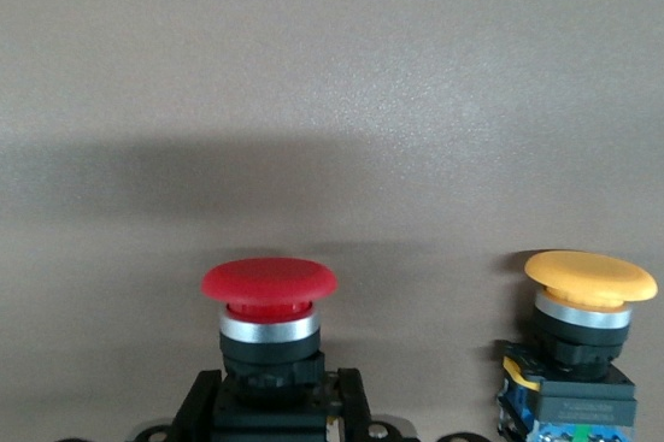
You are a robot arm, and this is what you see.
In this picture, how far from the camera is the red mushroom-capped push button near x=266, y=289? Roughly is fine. The depth is 0.13 meters.
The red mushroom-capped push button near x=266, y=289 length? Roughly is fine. I make the red mushroom-capped push button near x=266, y=289 about 0.04 meters.
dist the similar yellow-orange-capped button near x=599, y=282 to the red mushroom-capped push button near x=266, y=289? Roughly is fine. Close to 0.10 meters.
